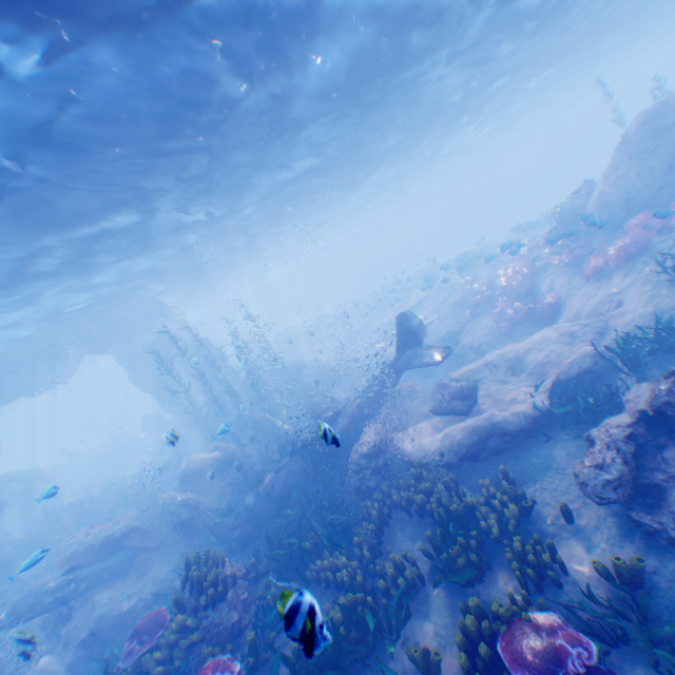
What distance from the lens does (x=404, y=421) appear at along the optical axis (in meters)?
12.4

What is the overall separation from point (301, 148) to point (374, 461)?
1524 centimetres

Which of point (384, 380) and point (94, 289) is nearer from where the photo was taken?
point (384, 380)

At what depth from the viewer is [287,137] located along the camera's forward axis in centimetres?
1521

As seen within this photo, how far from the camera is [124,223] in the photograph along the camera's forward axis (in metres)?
15.0

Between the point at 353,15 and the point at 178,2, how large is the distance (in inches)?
216

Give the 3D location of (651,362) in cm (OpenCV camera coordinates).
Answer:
(792, 63, 852)

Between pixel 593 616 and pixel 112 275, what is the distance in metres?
24.6

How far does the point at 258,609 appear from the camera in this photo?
7.20m

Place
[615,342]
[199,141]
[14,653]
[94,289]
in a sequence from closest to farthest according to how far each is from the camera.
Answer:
[14,653] < [615,342] < [199,141] < [94,289]

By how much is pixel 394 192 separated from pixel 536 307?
33056 millimetres

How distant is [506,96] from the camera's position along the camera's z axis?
1086 inches

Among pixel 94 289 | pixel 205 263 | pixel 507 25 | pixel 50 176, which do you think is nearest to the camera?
pixel 50 176

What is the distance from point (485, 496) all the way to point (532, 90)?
1445 inches

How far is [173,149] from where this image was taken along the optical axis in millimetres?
11797

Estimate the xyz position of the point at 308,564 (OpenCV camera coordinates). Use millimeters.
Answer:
(-698, 5466, 8117)

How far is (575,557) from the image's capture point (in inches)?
226

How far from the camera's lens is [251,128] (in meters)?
13.0

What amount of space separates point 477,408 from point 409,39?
13.8m

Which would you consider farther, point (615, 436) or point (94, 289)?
point (94, 289)

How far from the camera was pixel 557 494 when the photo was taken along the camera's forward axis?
705 cm

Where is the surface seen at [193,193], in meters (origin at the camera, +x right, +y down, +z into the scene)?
(-6.70, -6.70, 15.71)
